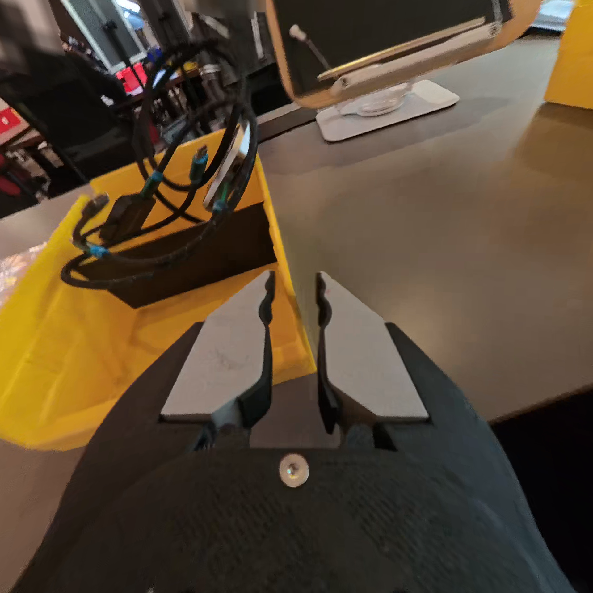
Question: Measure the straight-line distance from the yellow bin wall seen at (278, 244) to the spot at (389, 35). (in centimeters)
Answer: Looks like 37.1 cm.

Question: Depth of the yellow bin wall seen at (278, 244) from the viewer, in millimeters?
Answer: Approximately 160 mm.

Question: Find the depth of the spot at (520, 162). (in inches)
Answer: 11.4 in or so.

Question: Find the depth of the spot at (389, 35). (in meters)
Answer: Roughly 0.323 m from the viewpoint.

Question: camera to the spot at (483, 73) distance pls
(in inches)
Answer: The depth is 17.9 in.

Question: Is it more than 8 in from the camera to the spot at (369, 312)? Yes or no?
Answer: no

